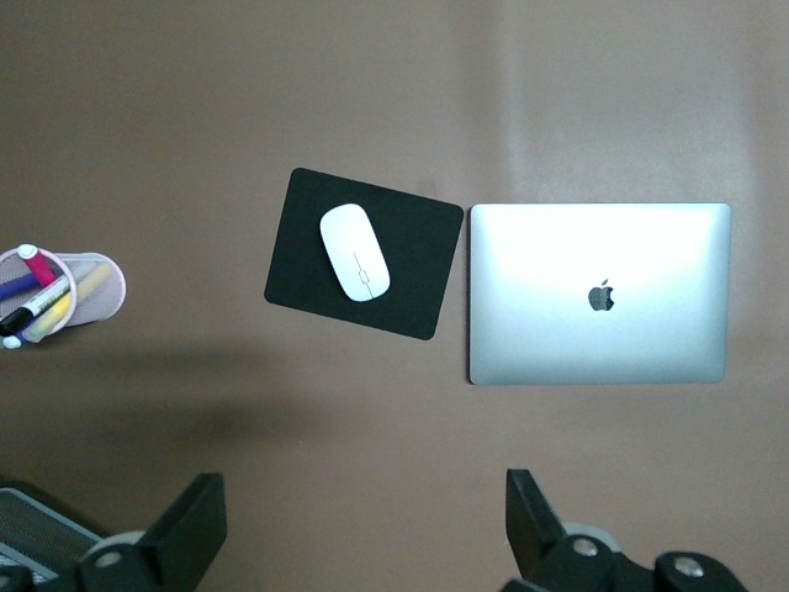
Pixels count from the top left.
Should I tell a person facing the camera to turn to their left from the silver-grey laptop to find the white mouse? no
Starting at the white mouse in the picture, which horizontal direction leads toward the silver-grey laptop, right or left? right
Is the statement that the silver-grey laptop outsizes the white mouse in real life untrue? no
